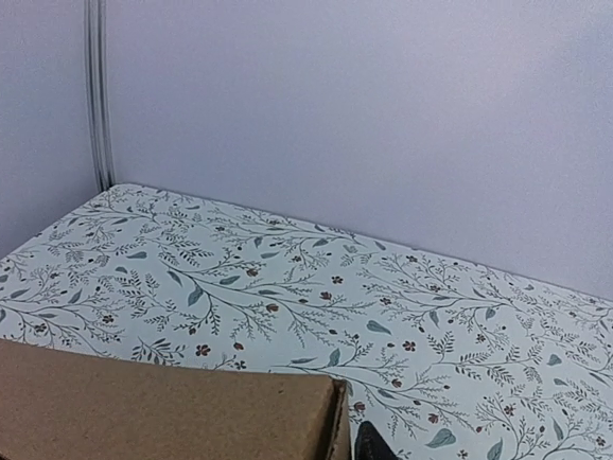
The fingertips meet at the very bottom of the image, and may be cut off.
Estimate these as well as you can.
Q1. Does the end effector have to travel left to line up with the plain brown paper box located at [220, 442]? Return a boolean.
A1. True

